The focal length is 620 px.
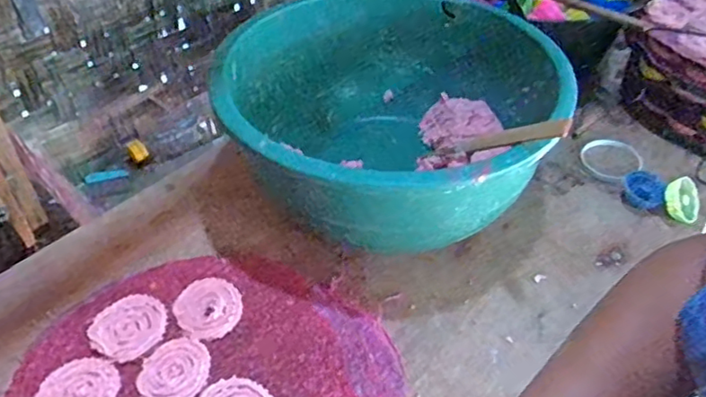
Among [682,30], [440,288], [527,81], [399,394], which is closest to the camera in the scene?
[399,394]

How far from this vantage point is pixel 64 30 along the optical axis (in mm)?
908

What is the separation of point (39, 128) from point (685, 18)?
103.4 cm

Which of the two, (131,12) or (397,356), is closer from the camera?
(397,356)

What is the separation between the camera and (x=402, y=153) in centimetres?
98.9

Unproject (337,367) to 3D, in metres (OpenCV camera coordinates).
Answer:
(-0.015, 0.180, 0.670)

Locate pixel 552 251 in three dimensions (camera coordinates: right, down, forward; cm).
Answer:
(26.7, 7.0, 80.8)

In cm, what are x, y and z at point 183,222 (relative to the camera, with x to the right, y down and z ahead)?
(-22.3, 3.1, 84.9)

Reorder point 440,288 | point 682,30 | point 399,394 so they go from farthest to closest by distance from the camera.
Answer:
point 682,30 → point 440,288 → point 399,394

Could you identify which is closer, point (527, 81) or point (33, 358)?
point (33, 358)

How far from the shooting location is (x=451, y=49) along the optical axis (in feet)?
3.13

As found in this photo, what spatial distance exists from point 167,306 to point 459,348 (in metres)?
0.34

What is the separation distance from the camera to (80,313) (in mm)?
727

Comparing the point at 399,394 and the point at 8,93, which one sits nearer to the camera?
the point at 399,394

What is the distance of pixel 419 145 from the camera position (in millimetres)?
982

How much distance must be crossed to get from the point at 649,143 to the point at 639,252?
0.27 m

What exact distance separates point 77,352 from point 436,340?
15.16 inches

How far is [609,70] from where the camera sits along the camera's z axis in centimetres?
98.7

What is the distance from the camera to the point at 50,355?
687 millimetres

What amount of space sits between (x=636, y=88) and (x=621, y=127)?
3.11 inches

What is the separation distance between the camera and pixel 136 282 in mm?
755

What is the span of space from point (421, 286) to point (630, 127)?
51.0 centimetres

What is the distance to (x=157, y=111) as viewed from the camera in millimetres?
1085
